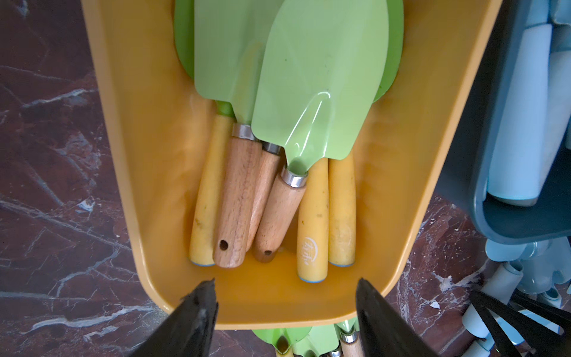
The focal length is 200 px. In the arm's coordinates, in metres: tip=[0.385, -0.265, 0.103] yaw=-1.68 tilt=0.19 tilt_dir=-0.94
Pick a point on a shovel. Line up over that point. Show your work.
Shovel: at (328, 40)
Going straight down, the gripper lands at: (274, 223)
Offset right in the picture ≈ 0.031 m
Offset up in the picture ≈ 0.108 m
Picture right, in the arm's axes = (cos(yaw), sin(yaw)) = (cos(-1.68), sin(-1.68)) = (-0.109, -0.994)
Picture up, in the arm's axes = (-sin(yaw), cos(yaw)) = (0.994, -0.109)
Move = offset right × picture right + offset up × picture up = 0.031 × (-0.109, -0.994) + 0.108 × (0.994, -0.109) = (0.104, -0.043) m
Target = tip + move = (0.385, -0.265) + (0.104, -0.043) = (0.489, -0.308) m
Distance to move = √(0.104² + (-0.043)²) = 0.113 m
Already lined up (within 0.02 m)? 0.113 ≥ 0.02, so no
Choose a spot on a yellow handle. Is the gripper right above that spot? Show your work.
Yellow handle: at (312, 220)
Going straight down, the gripper lands at: (274, 223)
Offset right in the picture ≈ 0.028 m
Offset up in the picture ≈ 0.003 m
Picture right, in the arm's axes = (cos(yaw), sin(yaw)) = (cos(-1.68), sin(-1.68)) = (-0.109, -0.994)
Picture up, in the arm's axes = (-sin(yaw), cos(yaw)) = (0.994, -0.109)
Move = offset right × picture right + offset up × picture up = 0.028 × (-0.109, -0.994) + 0.003 × (0.994, -0.109) = (0.000, -0.028) m
Target = tip + move = (0.385, -0.265) + (0.000, -0.028) = (0.385, -0.293) m
Distance to move = √(0.000² + (-0.028)²) = 0.028 m
Lined up (within 0.02 m)? 0.028 ≥ 0.02, so no
